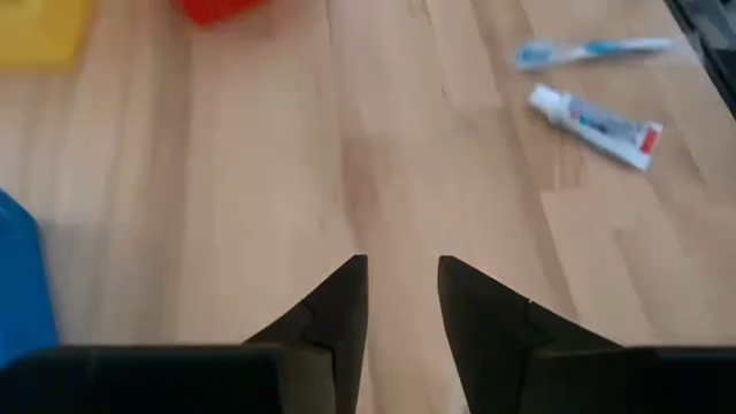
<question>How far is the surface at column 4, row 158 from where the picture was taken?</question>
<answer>26 cm</answer>
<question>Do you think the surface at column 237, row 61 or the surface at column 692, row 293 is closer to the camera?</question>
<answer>the surface at column 692, row 293</answer>
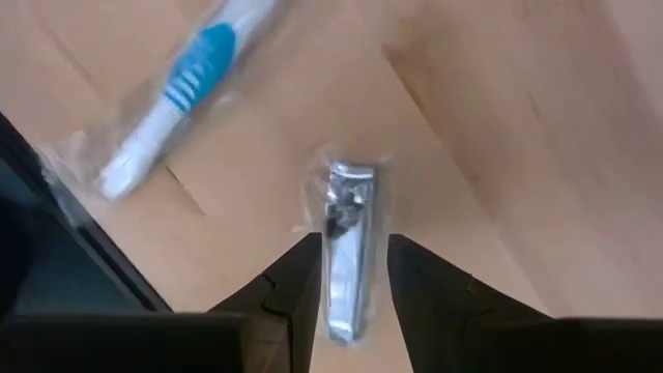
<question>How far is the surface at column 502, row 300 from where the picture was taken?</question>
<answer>6 cm</answer>
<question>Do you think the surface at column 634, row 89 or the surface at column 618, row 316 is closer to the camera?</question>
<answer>the surface at column 634, row 89</answer>
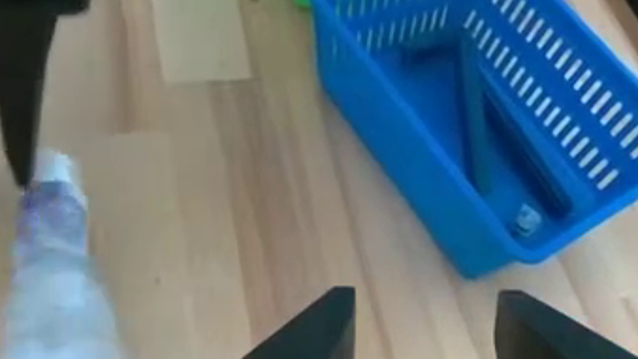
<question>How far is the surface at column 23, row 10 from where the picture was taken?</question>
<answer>19 cm</answer>
